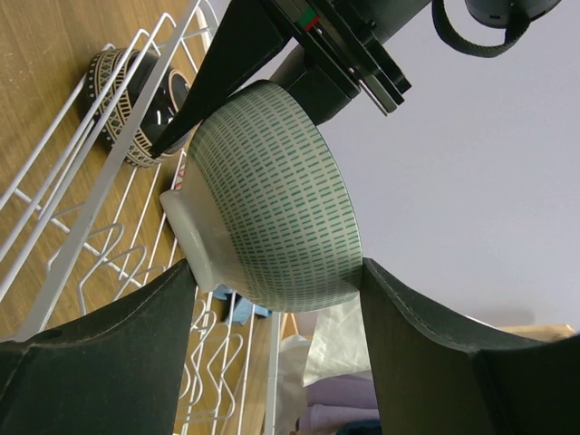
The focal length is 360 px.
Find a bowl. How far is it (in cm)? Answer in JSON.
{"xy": [260, 213], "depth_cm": 12.6}
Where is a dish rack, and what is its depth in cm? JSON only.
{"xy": [118, 251], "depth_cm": 33.9}
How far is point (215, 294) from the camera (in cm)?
51.6
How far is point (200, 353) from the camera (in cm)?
44.3
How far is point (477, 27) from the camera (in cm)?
54.8
